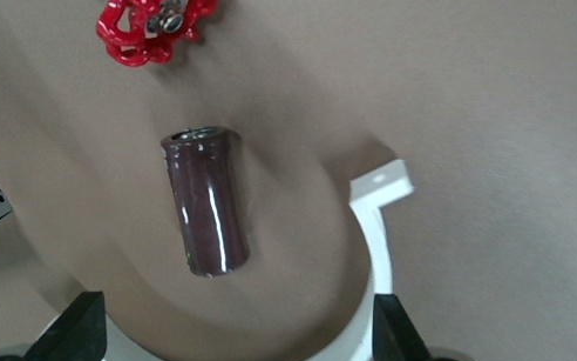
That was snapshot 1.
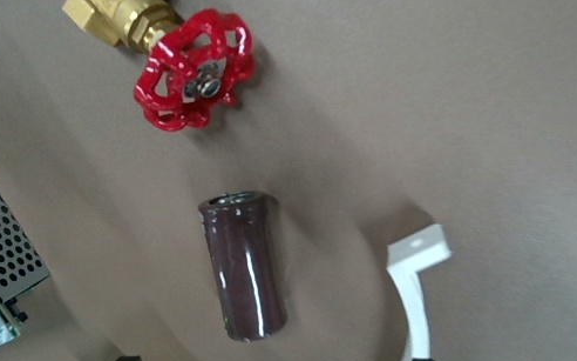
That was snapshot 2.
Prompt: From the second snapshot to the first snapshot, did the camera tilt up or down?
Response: down

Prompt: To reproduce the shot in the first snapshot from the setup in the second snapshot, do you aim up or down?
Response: down

